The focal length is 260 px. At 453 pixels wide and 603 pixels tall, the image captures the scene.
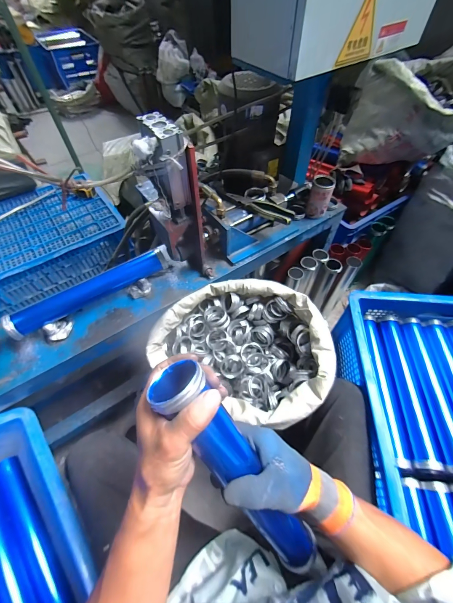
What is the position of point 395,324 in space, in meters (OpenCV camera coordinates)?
(0.454, 0.062, 0.701)

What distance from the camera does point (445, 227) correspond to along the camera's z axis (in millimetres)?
921

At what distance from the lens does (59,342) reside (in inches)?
22.61

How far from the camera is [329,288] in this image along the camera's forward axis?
98.8 cm

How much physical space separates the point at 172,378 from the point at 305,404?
0.327 m

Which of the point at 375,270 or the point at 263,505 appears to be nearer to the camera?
the point at 263,505

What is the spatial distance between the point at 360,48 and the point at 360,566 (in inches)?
33.06

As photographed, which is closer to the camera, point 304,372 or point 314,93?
point 304,372

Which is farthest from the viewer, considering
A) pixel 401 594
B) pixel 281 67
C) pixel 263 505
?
pixel 281 67

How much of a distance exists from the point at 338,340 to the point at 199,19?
2.340 meters

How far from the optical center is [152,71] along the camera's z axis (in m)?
1.934

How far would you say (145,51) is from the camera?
6.069 feet

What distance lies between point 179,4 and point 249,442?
8.689 feet

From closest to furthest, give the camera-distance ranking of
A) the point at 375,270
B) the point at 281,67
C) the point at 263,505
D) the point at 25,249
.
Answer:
the point at 263,505 → the point at 281,67 → the point at 25,249 → the point at 375,270

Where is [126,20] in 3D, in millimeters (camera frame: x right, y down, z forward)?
(-662, -1868, 1730)

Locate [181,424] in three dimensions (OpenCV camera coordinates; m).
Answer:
(-0.038, 0.104, 0.218)

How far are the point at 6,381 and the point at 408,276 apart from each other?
53.69 inches

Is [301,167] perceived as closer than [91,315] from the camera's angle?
No

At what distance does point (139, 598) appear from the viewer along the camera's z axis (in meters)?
0.236

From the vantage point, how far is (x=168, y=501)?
0.776 feet

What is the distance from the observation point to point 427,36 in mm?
1187

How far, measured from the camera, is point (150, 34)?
1753mm

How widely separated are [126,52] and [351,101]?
6.720ft
